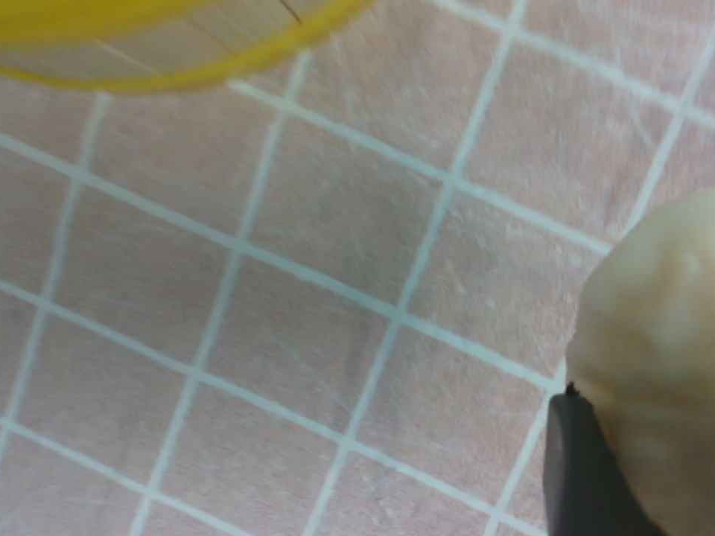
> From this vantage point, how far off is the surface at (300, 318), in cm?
19.4 cm
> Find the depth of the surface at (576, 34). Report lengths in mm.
170 mm
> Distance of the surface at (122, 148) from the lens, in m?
0.192 m
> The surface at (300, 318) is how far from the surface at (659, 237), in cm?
11.1 cm
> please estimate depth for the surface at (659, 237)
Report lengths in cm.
10.5 cm
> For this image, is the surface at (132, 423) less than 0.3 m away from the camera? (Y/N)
Y
